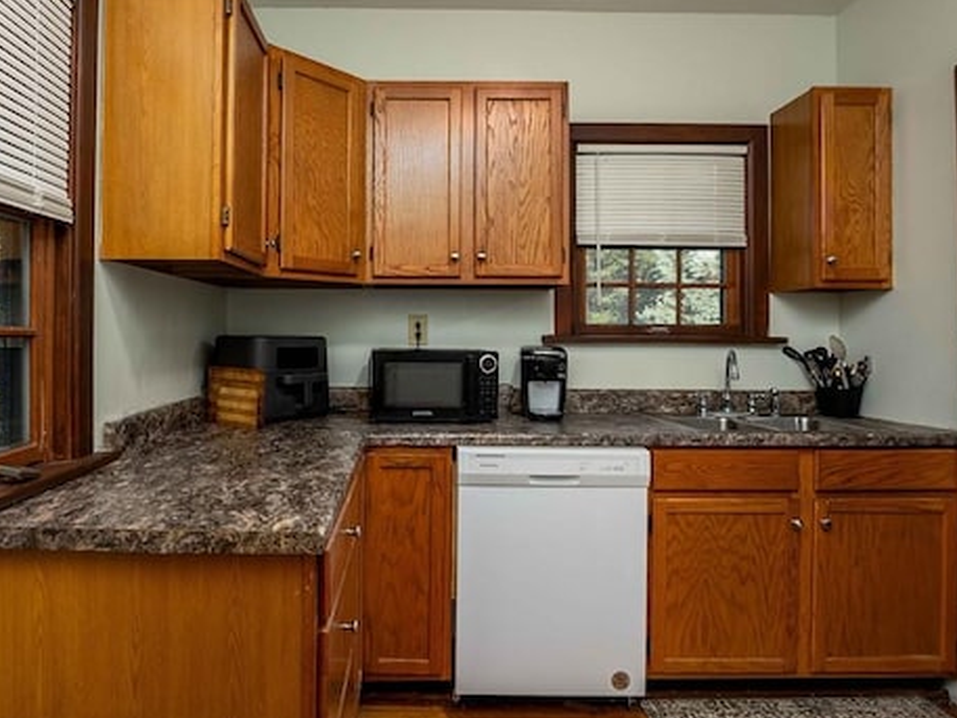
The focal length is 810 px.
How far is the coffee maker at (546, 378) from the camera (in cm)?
298.4
